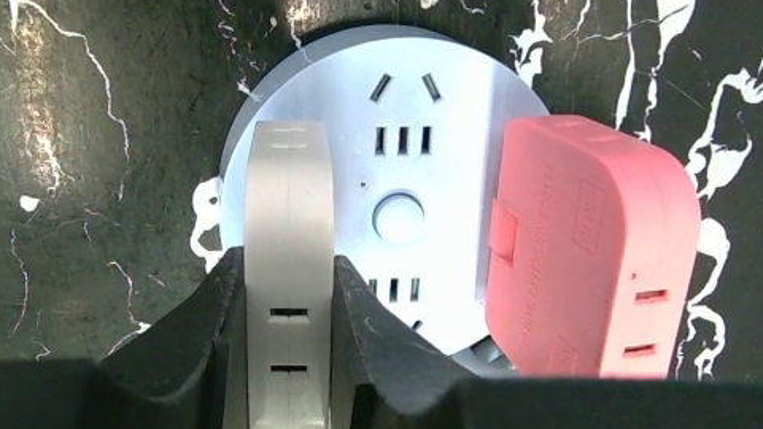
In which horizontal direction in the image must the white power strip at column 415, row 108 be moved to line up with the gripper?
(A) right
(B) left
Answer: B
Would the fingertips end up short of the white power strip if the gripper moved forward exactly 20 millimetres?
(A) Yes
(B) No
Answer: A
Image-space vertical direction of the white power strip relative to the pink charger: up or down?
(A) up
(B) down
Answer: A
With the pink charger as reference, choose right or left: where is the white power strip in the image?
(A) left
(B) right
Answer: A
